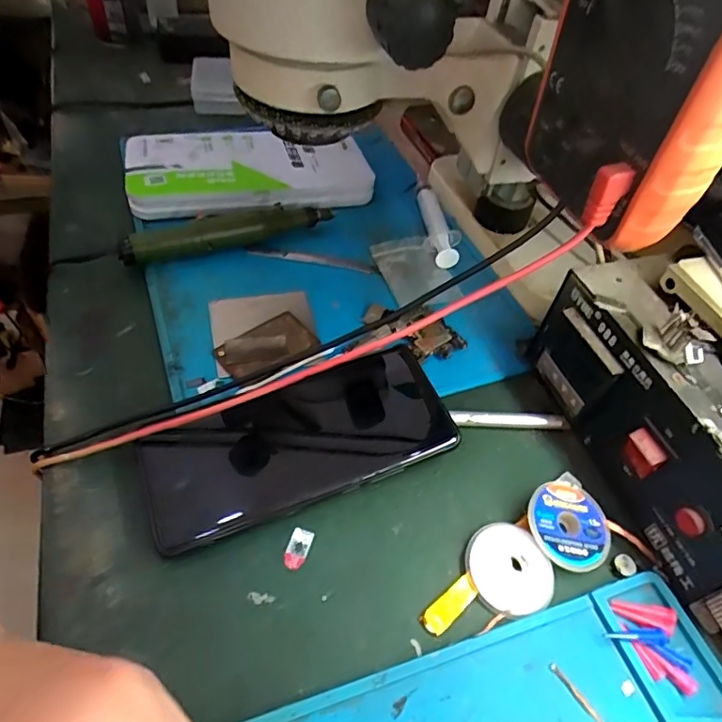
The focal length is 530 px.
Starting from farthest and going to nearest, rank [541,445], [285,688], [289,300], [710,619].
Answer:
[289,300], [541,445], [710,619], [285,688]

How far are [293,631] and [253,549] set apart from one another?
1.69 inches

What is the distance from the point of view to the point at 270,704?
22.0cm

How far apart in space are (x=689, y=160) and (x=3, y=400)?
1257mm

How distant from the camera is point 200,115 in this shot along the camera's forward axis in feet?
1.722

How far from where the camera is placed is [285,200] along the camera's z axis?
42.4 cm

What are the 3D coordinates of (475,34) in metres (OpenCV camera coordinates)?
(0.074, -0.213, 0.343)

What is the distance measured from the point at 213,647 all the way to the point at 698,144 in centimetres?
27.4

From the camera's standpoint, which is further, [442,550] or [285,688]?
[442,550]

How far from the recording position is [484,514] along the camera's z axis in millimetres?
285

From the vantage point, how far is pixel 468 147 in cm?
33.9

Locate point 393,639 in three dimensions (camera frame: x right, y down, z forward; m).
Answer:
(0.015, 0.128, 0.242)

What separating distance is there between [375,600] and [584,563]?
0.107 m

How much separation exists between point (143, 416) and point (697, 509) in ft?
0.895

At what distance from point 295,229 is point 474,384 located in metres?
0.180

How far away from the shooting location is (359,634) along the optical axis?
9.57 inches

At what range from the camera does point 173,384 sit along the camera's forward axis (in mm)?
319

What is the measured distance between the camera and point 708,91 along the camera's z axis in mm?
169

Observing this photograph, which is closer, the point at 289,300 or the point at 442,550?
the point at 442,550

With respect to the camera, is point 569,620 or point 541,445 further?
point 541,445

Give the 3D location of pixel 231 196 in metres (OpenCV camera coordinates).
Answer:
(-0.101, -0.130, 0.414)

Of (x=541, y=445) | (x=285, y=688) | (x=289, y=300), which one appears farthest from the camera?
(x=289, y=300)

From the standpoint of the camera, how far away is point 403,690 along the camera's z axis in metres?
0.228
